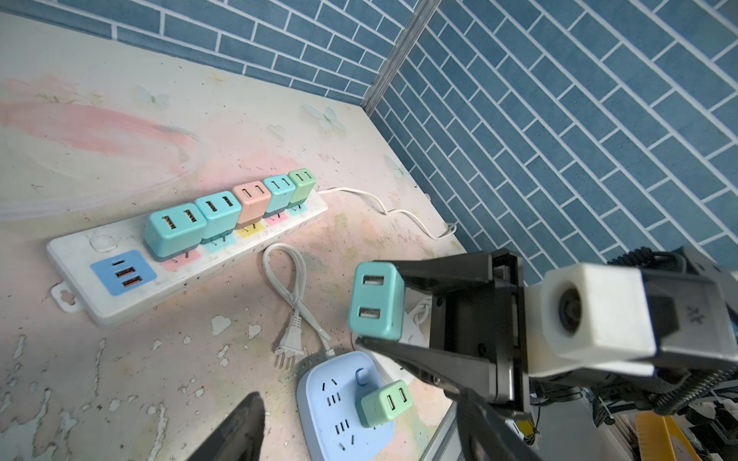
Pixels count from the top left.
Zoomed in at the bottom of this image and scrolling up, which of the white power strip or the blue socket block at (x=327, y=411) comes into view first?
the blue socket block

Going from the bottom of the image toward the top, which do you get to later: the teal plug at (x=375, y=295) or the green plug at (x=385, y=405)?
the teal plug

Is the right half of the image free of the white power strip?
yes

Counting sideways only, which of the teal plug at (x=375, y=295) or the white power strip sits farther from the right side of the frame?
the white power strip

If a cord tied at the lens exactly reached the teal plug at (x=375, y=295), would it be too short for the green plug at (x=385, y=405)?
yes

If someone denied that the white power strip is nearer the camera than the teal plug at (x=375, y=295), would they be right or wrong?
right

